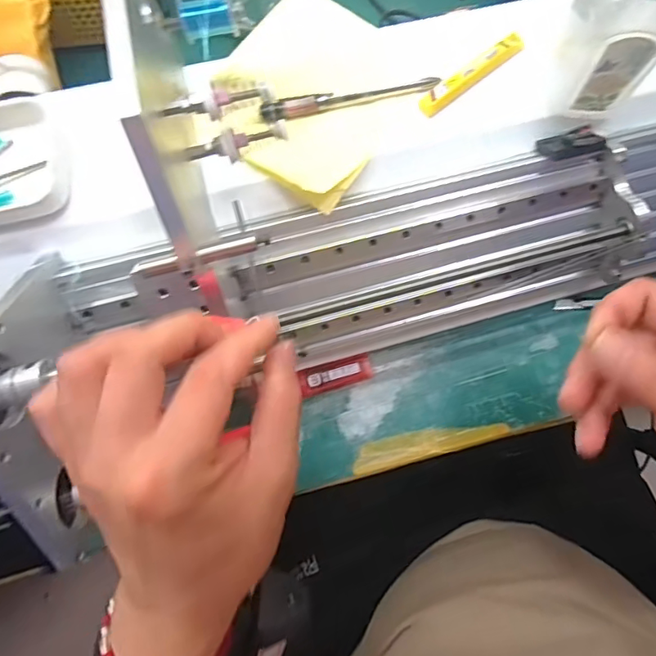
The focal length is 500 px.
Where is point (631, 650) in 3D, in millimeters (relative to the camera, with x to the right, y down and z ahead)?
(166, 171, 284)

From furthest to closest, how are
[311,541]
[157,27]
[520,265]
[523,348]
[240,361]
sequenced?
[311,541] → [523,348] → [520,265] → [157,27] → [240,361]

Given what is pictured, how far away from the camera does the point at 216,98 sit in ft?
0.870

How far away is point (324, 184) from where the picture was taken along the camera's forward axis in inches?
13.78

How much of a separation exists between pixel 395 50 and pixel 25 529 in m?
0.383

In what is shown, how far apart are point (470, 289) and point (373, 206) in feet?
0.343

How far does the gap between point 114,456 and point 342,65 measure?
301mm

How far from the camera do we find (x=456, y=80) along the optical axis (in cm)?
34.4

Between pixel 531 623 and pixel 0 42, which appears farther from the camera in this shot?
pixel 0 42

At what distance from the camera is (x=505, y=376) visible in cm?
43.7

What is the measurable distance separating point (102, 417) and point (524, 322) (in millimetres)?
344

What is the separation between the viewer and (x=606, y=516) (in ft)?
2.081

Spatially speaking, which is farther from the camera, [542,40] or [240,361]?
[542,40]

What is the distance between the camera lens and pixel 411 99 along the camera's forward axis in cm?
34.5

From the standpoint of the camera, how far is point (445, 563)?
47.1 cm

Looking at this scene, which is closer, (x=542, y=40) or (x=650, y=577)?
(x=542, y=40)

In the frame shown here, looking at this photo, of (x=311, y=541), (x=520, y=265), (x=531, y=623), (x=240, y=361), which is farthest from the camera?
(x=311, y=541)

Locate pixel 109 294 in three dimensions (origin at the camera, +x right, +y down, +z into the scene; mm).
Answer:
(-150, -28, 377)

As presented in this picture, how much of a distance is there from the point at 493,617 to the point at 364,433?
0.154 metres

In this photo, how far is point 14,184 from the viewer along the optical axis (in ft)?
1.169

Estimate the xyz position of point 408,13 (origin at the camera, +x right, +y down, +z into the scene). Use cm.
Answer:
(9.5, -37.0, 52.7)

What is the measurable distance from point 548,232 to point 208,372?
28.7 centimetres

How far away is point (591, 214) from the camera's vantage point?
367mm
